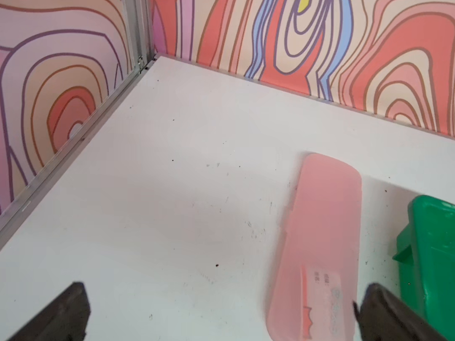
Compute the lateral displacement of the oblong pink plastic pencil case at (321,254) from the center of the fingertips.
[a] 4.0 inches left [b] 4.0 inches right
b
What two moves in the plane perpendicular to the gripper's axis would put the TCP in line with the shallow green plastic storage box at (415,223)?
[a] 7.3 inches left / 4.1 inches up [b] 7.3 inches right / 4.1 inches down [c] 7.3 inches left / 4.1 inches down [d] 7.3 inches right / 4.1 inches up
b
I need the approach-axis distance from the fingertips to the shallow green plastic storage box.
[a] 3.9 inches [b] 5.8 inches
b
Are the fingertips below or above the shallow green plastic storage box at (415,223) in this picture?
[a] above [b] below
b
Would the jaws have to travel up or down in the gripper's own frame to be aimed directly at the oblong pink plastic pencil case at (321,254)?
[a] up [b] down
b
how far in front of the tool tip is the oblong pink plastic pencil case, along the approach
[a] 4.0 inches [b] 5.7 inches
b
